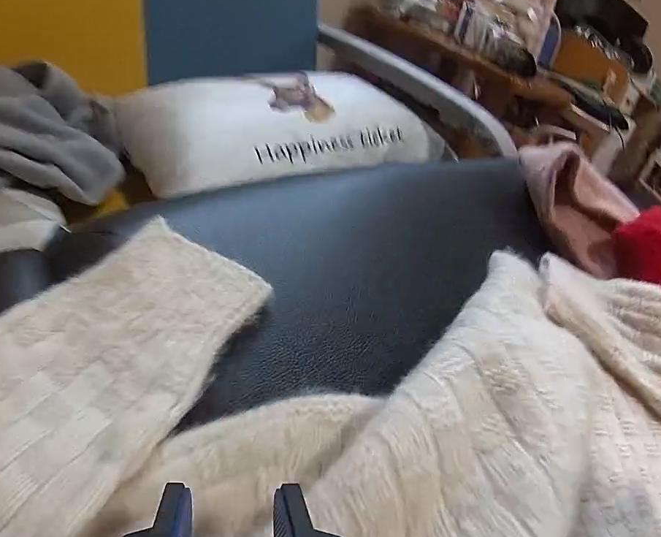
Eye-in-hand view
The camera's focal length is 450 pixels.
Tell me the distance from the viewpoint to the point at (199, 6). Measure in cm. Looks like 65.2 centimetres.
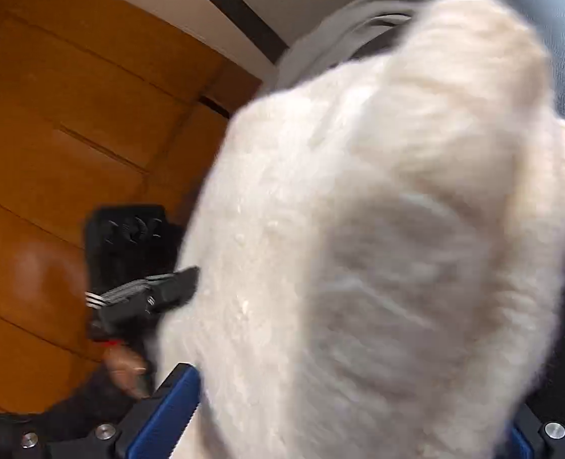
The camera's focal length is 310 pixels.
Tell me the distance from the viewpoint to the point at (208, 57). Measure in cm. Looks like 142.7 centimetres.
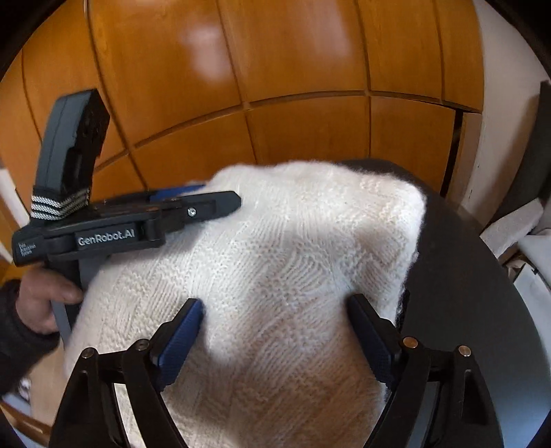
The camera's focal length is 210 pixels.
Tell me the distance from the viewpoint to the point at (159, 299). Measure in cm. Looks like 11.4 centimetres.
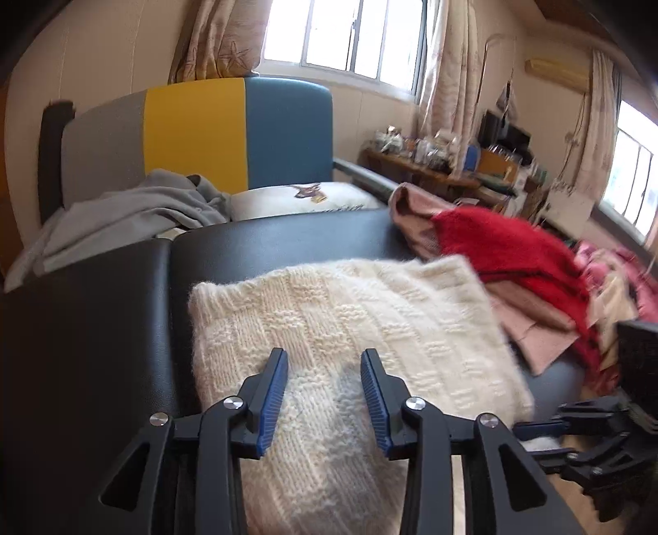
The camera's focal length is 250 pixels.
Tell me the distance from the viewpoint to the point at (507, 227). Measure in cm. Looks like 34.7 centimetres.
